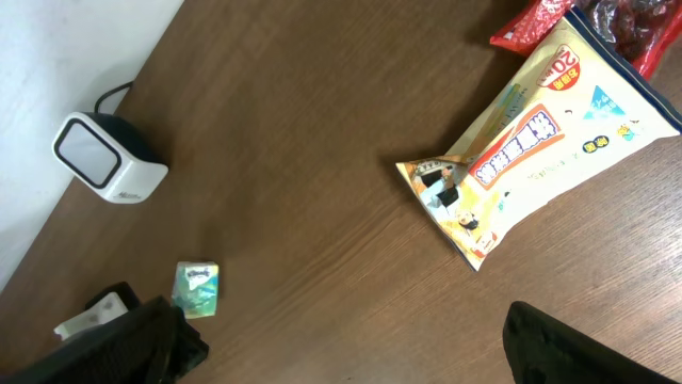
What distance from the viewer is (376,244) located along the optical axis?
0.421m

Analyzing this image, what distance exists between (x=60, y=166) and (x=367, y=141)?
52.3 cm

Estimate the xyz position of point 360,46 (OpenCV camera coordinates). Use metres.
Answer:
(0.026, -0.169, 0.402)

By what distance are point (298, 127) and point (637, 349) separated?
17.00 inches

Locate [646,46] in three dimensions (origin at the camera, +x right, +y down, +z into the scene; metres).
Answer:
(0.259, -0.122, 0.288)

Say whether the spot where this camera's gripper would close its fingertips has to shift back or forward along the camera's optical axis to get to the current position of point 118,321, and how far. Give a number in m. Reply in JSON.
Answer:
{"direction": "back", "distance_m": 0.019}

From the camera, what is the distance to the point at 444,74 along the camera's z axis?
1.228 ft

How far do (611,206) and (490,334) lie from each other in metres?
0.182

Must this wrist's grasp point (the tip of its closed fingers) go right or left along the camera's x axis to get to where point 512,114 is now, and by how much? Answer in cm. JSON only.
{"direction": "right", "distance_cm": 15.8}

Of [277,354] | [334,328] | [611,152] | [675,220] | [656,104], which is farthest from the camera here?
[277,354]

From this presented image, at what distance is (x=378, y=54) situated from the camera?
15.60 inches

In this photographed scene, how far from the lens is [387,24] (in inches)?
15.33

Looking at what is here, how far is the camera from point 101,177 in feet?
1.572

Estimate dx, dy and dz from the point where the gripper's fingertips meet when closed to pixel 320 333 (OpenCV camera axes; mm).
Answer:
(-24, 155, 368)

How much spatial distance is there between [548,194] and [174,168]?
487 millimetres

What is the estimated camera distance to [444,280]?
15.66 inches

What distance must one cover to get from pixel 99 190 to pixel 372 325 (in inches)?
16.57

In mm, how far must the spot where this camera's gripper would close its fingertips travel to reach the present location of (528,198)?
302

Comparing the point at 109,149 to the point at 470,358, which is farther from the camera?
the point at 109,149

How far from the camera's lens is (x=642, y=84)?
0.272 m

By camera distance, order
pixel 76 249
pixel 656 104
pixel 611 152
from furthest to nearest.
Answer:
pixel 76 249
pixel 611 152
pixel 656 104

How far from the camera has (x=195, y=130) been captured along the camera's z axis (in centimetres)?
49.7

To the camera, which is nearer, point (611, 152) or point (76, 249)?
point (611, 152)

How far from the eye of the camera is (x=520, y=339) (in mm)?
87

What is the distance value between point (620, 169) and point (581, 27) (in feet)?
0.462

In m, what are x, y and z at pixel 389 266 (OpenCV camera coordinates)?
(0.062, 0.090, 0.419)

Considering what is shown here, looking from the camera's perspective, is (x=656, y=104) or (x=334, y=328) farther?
(x=334, y=328)
